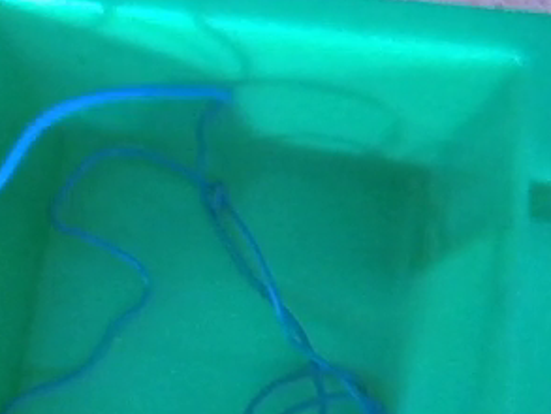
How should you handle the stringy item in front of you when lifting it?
Lift slowly so the tangles don't tighten.

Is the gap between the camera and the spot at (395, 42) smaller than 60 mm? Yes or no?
No

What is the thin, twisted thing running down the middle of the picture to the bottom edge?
It is a blue cord, looped and twisted around itself.

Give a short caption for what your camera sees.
Tangled blue cord in a green bin

